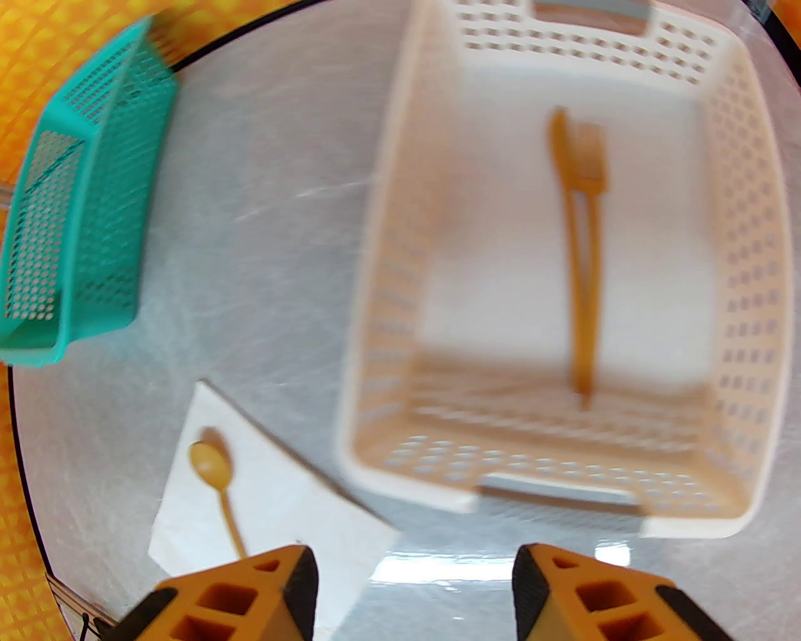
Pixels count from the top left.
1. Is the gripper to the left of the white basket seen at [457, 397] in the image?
yes
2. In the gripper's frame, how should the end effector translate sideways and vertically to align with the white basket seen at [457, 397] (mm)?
right by 29, then down by 60
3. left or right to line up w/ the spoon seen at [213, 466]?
left
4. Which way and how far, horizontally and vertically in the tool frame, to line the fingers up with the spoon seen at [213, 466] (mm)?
left by 151, then down by 132
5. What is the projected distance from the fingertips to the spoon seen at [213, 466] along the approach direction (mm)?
157
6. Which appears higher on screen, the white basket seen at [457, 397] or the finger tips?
the white basket seen at [457, 397]
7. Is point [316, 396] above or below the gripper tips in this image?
above
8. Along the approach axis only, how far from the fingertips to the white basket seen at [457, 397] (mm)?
153
